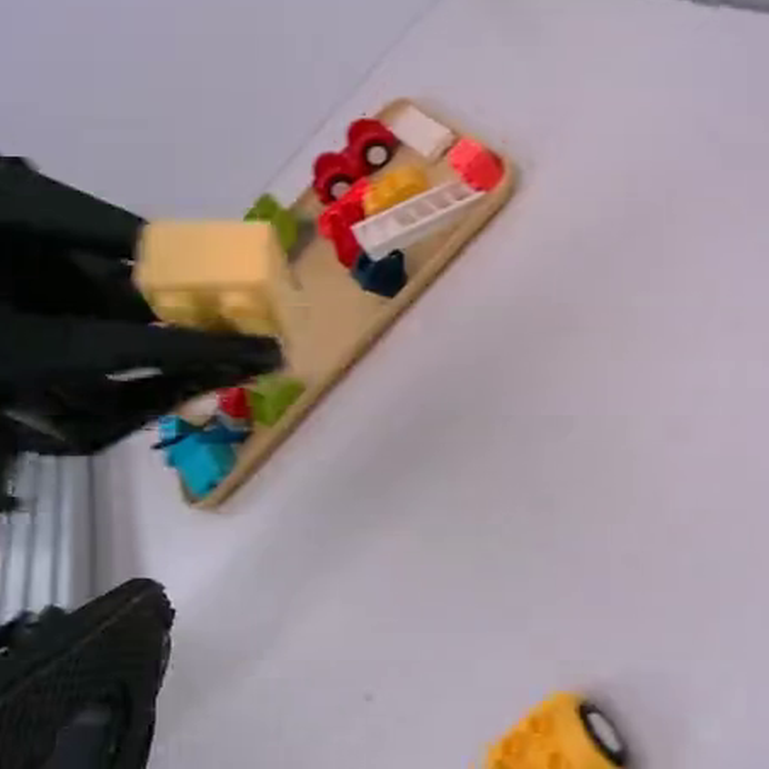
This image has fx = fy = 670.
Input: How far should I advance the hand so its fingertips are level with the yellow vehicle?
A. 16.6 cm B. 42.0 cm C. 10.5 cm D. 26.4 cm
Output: C
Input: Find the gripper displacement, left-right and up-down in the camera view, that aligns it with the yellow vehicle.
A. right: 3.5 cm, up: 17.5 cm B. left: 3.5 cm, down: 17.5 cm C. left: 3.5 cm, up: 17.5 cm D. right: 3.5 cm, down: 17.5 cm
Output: D
